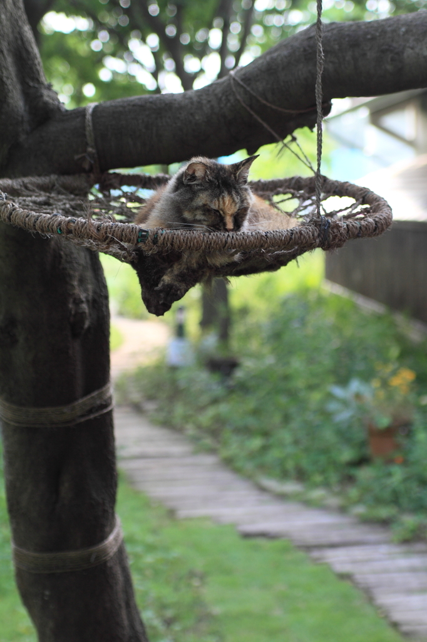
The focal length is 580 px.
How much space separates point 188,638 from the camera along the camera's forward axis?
3.47 meters

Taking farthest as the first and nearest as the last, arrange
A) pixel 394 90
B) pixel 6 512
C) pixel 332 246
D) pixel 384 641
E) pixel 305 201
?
pixel 6 512 → pixel 384 641 → pixel 305 201 → pixel 394 90 → pixel 332 246

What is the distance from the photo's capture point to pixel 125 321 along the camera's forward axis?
44.8ft

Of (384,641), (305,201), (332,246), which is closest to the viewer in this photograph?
(332,246)

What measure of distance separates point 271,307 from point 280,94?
824cm

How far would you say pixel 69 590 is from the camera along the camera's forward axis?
222cm

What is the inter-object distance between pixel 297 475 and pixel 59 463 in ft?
13.1

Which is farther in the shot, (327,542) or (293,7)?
(293,7)

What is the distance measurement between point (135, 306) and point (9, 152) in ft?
39.1

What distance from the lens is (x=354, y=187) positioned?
7.47ft

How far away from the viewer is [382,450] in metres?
5.43

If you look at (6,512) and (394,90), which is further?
(6,512)

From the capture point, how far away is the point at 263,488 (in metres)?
5.68

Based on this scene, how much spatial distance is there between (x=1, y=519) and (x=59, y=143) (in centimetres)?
325

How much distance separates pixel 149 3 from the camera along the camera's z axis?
251 inches

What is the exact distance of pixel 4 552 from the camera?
404 centimetres

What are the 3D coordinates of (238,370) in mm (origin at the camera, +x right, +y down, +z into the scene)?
(343, 673, 7832)

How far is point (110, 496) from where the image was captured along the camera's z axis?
92.7 inches

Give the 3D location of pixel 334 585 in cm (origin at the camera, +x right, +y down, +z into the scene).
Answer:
(84, 183, 402)

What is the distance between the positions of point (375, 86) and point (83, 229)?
1.19m

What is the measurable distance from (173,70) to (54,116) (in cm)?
623

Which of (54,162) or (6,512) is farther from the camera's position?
(6,512)

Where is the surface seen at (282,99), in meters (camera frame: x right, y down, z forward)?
(0.25, -0.80, 2.10)
